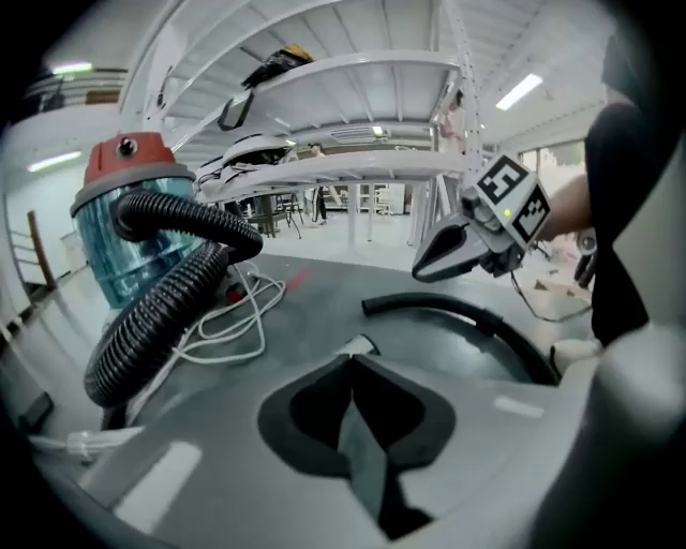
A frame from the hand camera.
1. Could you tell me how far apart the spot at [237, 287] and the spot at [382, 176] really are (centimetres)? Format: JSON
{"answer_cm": 102.5}
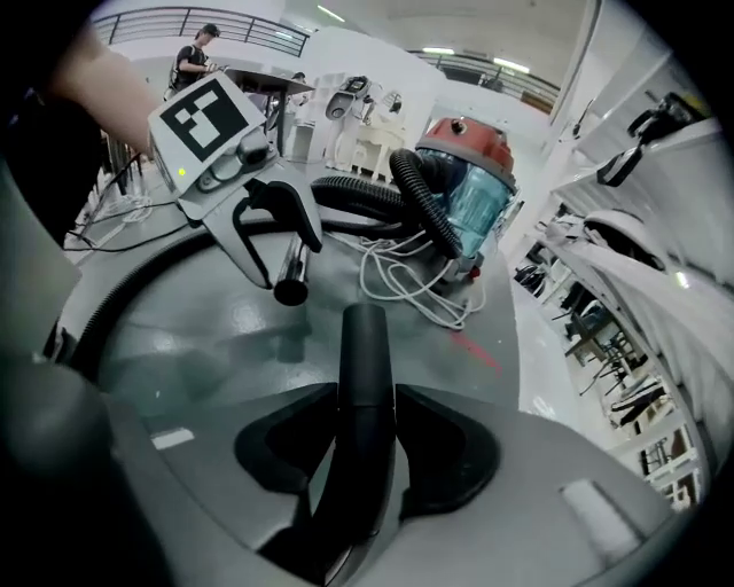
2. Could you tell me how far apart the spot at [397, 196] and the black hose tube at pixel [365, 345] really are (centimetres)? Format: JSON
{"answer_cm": 22.2}
